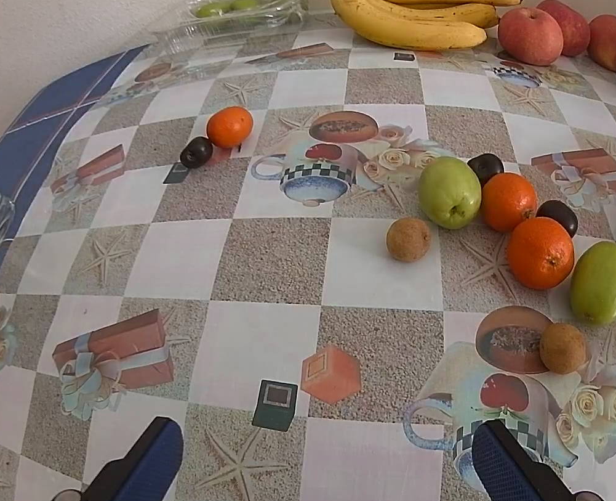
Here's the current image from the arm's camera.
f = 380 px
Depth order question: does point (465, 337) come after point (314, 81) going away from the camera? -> no
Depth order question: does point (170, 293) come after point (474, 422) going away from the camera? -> yes
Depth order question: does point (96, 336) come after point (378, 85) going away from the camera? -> no
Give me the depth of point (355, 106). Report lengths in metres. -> approx. 0.302 m
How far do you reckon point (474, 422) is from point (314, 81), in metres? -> approx. 0.308 m
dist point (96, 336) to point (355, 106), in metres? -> approx. 0.264 m
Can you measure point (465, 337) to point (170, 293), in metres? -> approx. 0.177 m
